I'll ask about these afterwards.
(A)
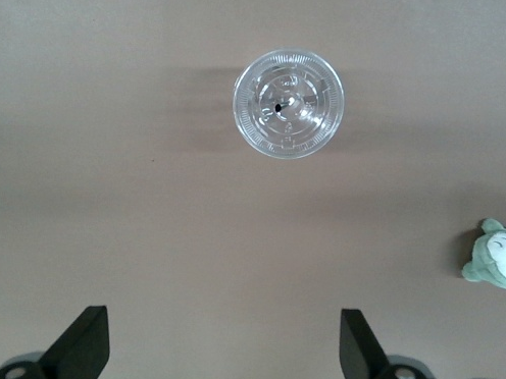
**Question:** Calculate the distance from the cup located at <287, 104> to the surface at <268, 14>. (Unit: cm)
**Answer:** 16 cm.

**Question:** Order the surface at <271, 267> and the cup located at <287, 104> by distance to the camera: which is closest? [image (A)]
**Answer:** The cup located at <287, 104>.

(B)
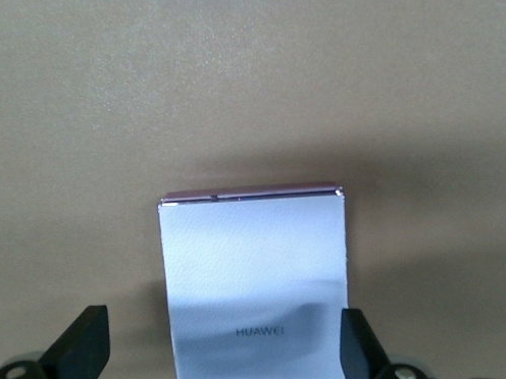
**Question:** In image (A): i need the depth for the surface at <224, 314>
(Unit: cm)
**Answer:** 59 cm.

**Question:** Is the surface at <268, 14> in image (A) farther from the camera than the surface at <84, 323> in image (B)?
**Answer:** Yes.

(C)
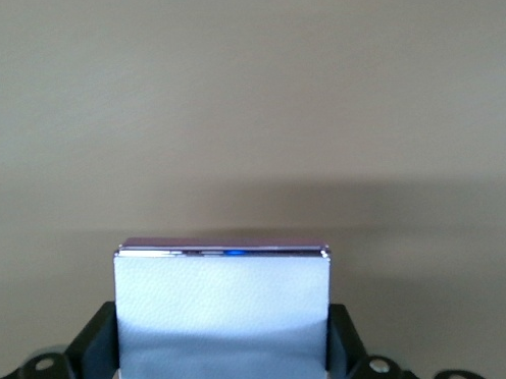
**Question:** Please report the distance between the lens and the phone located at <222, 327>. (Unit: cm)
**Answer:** 14 cm.

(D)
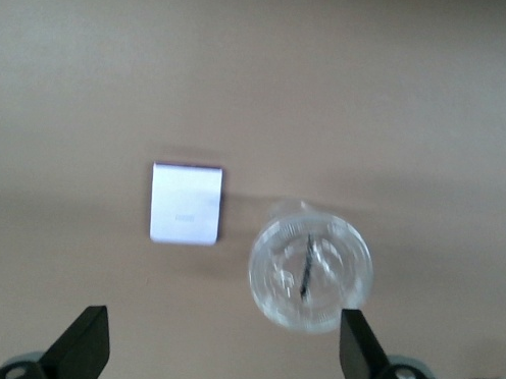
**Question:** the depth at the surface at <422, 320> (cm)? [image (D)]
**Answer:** 49 cm.

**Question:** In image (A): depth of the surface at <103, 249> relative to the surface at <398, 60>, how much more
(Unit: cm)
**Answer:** 7 cm.

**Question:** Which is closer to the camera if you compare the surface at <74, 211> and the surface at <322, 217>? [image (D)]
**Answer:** The surface at <322, 217>.

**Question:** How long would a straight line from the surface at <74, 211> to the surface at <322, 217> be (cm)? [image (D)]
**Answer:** 29 cm.

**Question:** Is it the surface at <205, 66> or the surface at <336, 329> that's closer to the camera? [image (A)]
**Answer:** The surface at <205, 66>.

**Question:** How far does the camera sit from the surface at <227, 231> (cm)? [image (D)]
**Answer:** 46 cm.

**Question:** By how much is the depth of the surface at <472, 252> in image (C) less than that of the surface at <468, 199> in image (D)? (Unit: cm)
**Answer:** 25 cm.

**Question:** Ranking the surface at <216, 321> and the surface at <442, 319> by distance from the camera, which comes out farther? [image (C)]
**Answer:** The surface at <442, 319>.

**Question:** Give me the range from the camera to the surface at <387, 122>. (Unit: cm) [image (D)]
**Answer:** 44 cm.

